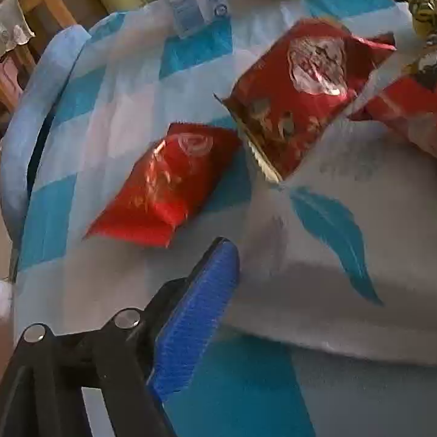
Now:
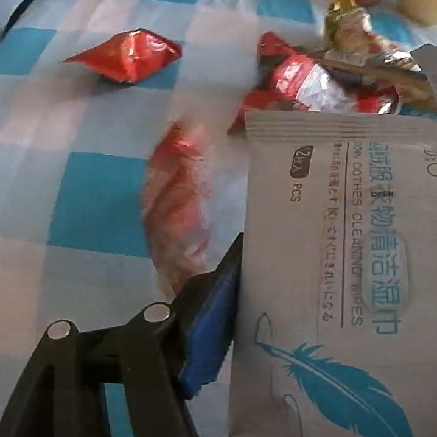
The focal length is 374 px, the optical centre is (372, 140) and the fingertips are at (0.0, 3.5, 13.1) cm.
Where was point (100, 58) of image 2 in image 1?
[128, 213]
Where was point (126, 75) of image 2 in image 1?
[169, 224]
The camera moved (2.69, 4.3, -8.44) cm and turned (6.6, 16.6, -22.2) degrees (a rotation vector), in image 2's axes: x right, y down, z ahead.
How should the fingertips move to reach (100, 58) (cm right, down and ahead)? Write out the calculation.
In image 1: (128, 213)
Lens distortion: too large to triangulate
Depth by eye ≈ 16.7 cm
Right of the camera ≈ -15.4 cm
Down from the camera ≈ -4.7 cm
Offset = (right, down, depth) − fingertips = (-15.4, -4.7, 16.7) − (0.0, 3.5, 13.1) = (-15.4, -8.2, 3.6) cm
Between the fingers? no
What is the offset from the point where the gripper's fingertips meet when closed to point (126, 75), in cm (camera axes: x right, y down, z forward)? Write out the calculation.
In image 1: (169, 224)
Lens distortion: too large to triangulate
Depth by eye ≈ 17.4 cm
Right of the camera ≈ -13.7 cm
Down from the camera ≈ -3.6 cm
Offset = (right, down, depth) − fingertips = (-13.7, -3.6, 17.4) − (0.0, 3.5, 13.1) = (-13.7, -7.1, 4.3) cm
Between the fingers? no
